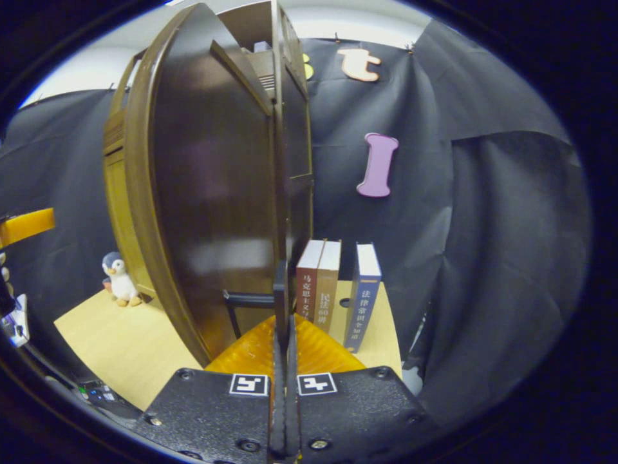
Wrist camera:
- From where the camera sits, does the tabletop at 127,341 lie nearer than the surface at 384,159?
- yes
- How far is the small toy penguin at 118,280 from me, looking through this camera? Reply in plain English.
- The distance between the camera and the small toy penguin at 118,280 comes out to 50 centimetres.
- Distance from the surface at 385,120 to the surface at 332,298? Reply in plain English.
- Measured in 3D, the distance from the surface at 332,298 to the surface at 385,120 is 79 centimetres.
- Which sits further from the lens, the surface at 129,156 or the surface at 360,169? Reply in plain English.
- Checking the surface at 360,169 against the surface at 129,156, the farther from the camera turns out to be the surface at 360,169.
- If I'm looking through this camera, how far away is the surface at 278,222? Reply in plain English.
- The distance between the camera and the surface at 278,222 comes out to 34 centimetres.
